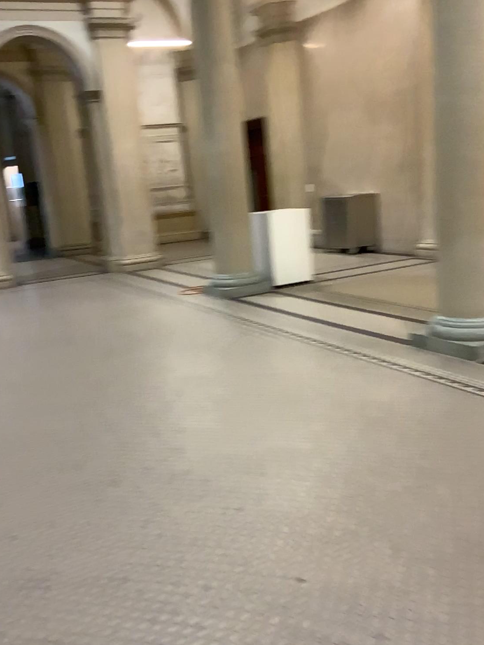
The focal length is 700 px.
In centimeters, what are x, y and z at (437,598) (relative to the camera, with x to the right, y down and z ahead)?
(68, 96, 239)

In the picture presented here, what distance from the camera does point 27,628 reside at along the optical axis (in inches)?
95.4

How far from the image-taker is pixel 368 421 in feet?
13.5

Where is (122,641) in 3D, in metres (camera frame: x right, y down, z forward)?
(-0.40, 1.06, 2.31)

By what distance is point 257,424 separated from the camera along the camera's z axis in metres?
4.25

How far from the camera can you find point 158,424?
4388 millimetres

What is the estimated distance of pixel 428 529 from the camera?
285 centimetres

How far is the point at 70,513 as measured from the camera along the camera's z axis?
3.27 metres

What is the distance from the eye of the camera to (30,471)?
383 centimetres

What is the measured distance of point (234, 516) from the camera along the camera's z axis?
10.2 feet

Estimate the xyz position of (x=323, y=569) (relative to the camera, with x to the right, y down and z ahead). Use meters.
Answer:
(0.31, 0.94, 2.64)

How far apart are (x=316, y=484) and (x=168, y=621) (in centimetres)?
118

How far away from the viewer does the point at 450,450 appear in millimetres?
3603
